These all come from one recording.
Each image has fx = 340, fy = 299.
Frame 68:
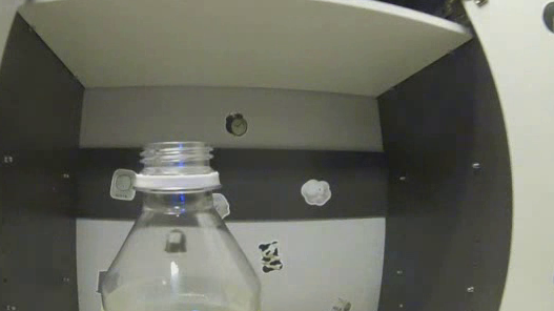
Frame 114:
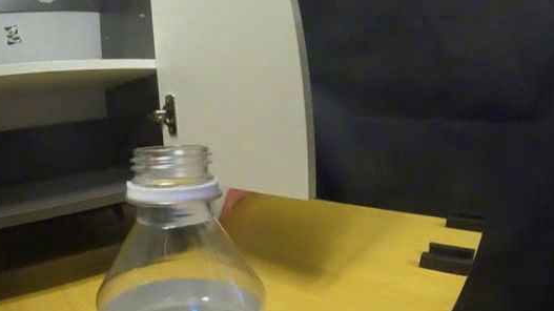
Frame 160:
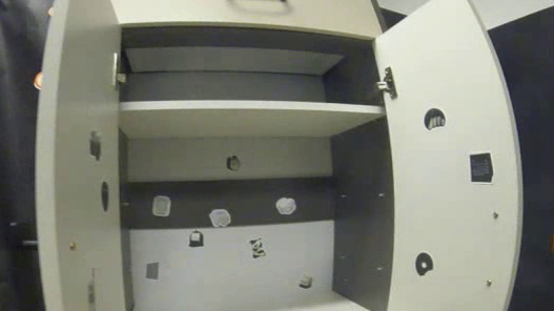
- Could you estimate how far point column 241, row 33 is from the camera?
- Close to 56.0 cm.
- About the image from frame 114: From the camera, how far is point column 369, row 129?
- It's 110.5 cm away.
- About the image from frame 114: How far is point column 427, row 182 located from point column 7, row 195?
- About 134.2 cm apart.
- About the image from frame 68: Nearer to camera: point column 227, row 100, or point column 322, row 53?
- Point column 322, row 53, it seems.
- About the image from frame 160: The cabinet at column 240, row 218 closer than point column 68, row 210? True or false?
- false
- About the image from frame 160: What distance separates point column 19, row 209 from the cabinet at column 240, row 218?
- Just about 53.6 cm.
